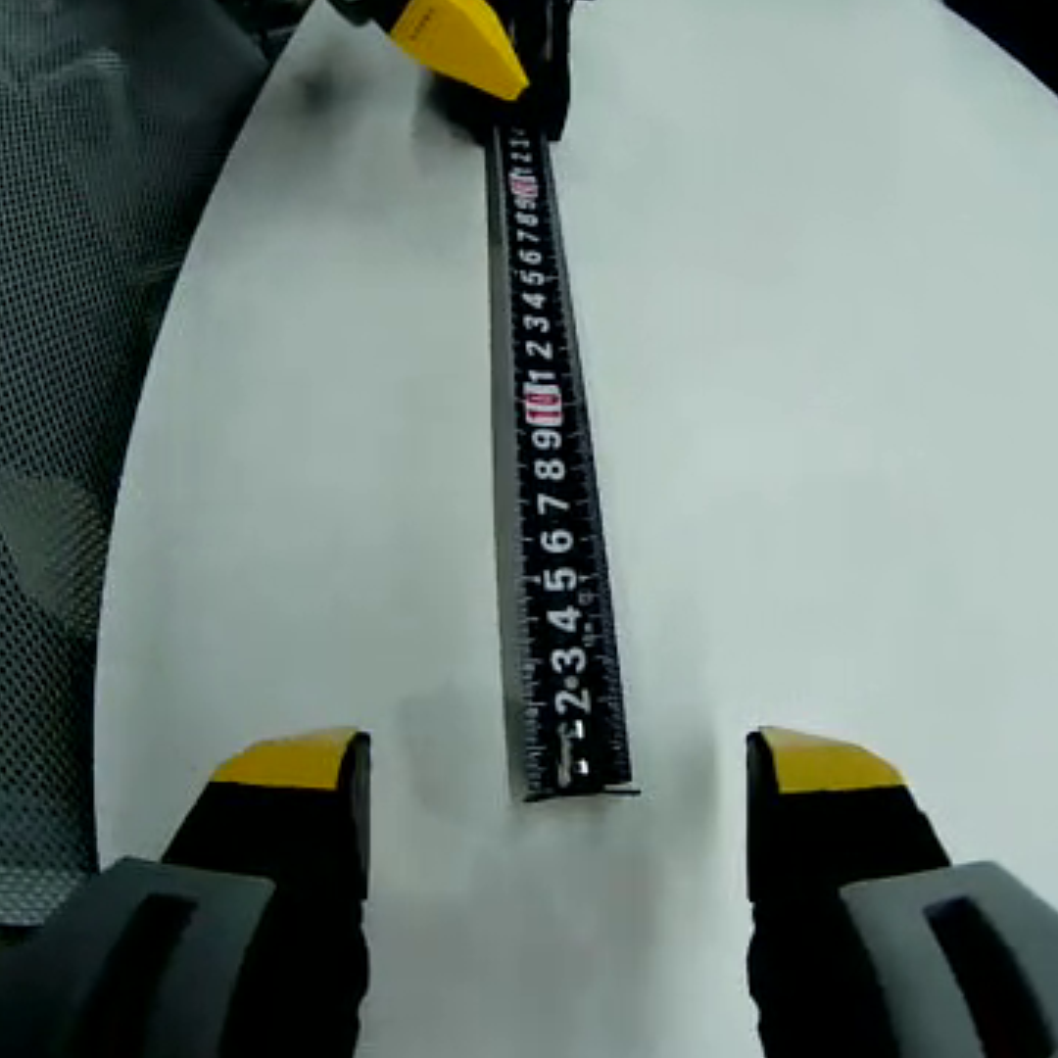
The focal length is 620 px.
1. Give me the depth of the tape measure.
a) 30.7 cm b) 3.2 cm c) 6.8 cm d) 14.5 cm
d
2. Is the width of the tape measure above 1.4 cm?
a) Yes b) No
a
